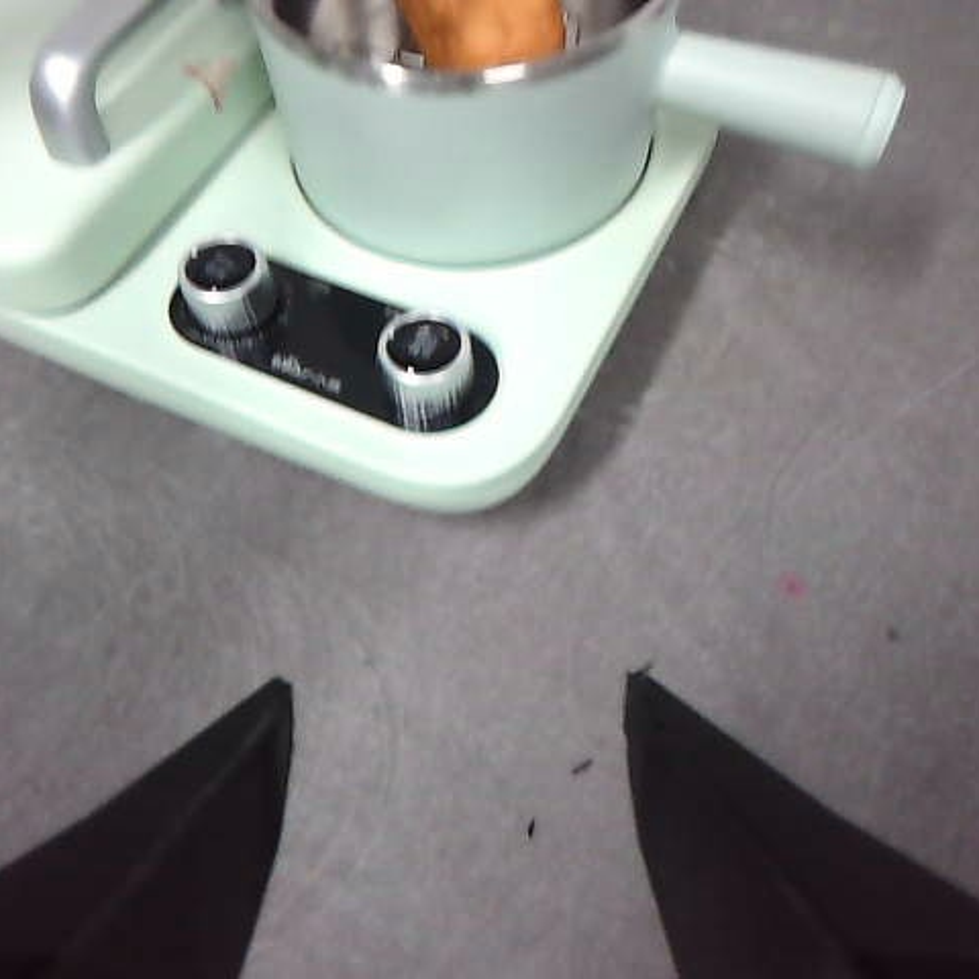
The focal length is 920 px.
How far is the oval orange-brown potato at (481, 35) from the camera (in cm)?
35.4
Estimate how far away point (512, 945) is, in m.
0.292
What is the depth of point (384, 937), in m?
0.295
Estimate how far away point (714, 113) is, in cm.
32.4
